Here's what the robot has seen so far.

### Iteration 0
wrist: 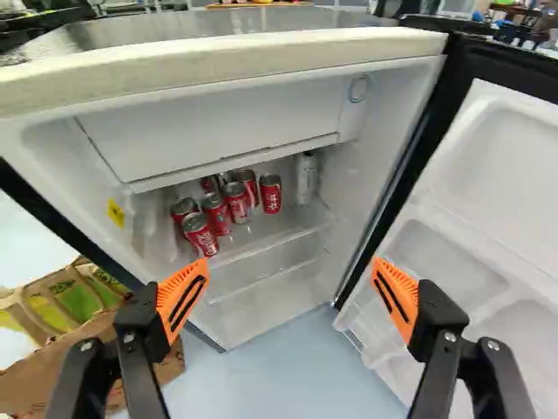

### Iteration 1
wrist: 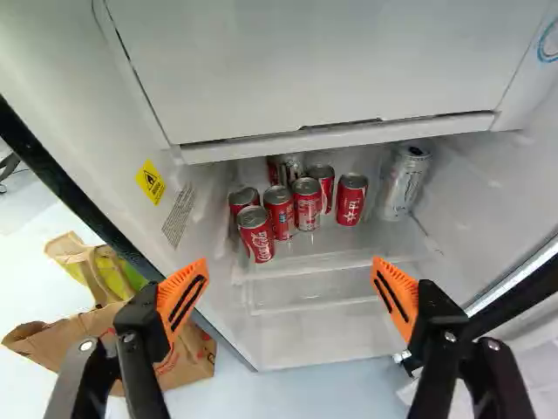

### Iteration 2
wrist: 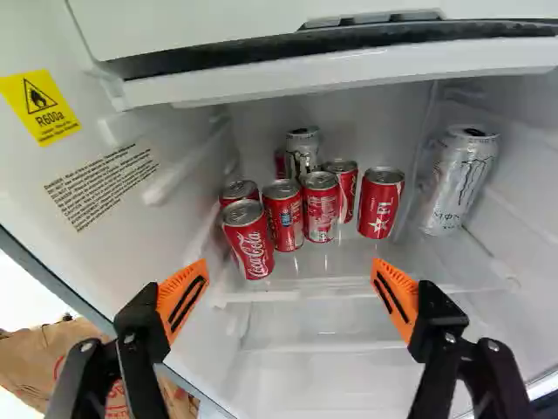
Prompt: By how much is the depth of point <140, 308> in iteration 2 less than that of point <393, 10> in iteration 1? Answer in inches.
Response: 1.5 inches

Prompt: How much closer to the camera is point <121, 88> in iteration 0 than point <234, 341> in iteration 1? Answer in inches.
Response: 9.5 inches

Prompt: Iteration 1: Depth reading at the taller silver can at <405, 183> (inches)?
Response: about 14.9 inches

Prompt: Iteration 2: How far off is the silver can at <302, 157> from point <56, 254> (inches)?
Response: about 11.2 inches

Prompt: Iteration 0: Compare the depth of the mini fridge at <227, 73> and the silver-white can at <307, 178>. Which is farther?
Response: the silver-white can

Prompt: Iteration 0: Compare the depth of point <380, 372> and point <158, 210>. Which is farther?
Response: point <380, 372>

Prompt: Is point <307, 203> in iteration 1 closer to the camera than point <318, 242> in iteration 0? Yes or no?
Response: yes

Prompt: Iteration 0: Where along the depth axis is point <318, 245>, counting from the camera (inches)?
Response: about 25.9 inches

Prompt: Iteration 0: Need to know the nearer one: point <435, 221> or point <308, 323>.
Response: point <435, 221>

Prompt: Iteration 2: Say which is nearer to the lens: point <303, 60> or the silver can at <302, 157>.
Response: point <303, 60>

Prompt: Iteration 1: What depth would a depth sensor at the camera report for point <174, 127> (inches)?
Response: about 7.4 inches

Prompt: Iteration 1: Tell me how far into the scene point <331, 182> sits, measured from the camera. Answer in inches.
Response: about 16.8 inches

